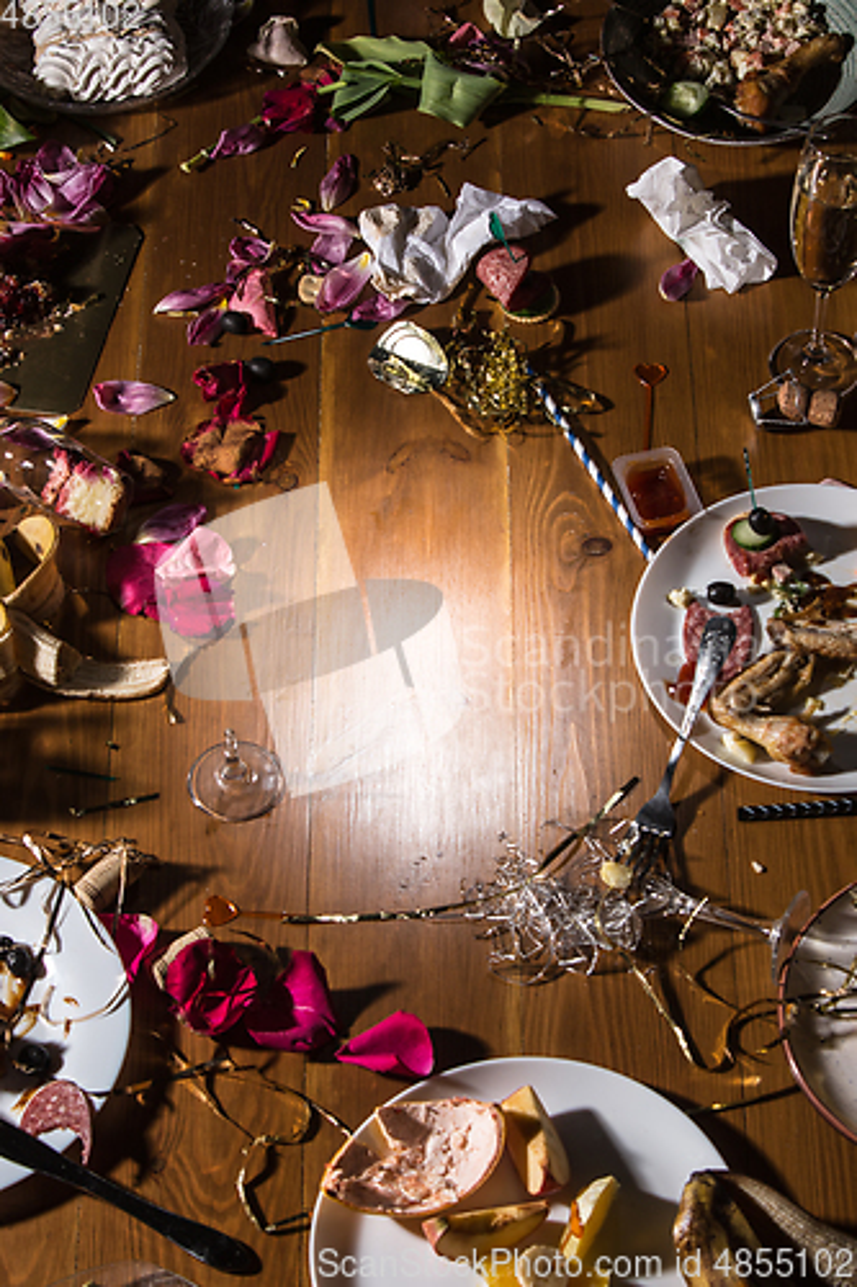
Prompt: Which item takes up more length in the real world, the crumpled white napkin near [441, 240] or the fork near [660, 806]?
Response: The fork

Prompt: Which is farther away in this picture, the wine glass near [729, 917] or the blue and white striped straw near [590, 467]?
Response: The blue and white striped straw

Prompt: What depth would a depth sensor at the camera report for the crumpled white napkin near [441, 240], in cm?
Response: ~108.5cm

